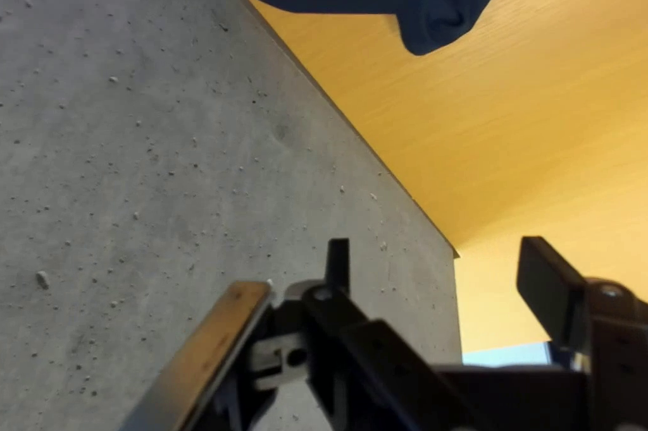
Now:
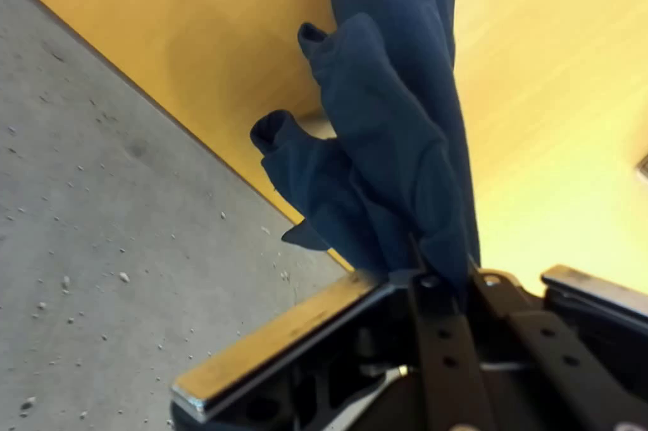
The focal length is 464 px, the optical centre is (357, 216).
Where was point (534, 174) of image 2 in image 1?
out of view
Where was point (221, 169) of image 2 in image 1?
[345, 129]
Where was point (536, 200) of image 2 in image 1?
[645, 207]
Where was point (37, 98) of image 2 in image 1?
[210, 92]
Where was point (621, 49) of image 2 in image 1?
out of view
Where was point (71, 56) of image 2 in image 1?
[233, 20]
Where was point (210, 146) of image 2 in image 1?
[339, 106]
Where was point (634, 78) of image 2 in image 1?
out of view
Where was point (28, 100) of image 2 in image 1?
[204, 97]
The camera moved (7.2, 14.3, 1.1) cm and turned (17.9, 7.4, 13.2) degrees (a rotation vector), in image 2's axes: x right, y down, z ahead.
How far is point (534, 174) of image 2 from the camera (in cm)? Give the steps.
In image 1: out of view, so can't triangulate
Estimated depth ≈ 67.3 cm
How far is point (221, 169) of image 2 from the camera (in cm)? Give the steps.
In image 1: (345, 129)
Lens distortion: small
With the camera's turn undone = (345, 129) rotated by (-17.9, -7.4, -13.2) degrees = (282, 286)
Parallax in y = 286 - 169 = 117 px
Pixels from centre = 286 - 216 = 70 px
Depth = (focal length * move down - pixels from centre * move ahead) / parallax = (464 * 14.3 - 70 * 1.1) / 117 = (6635.2 - 77) / 117 = 6558.2 / 117 = 56.1 cm
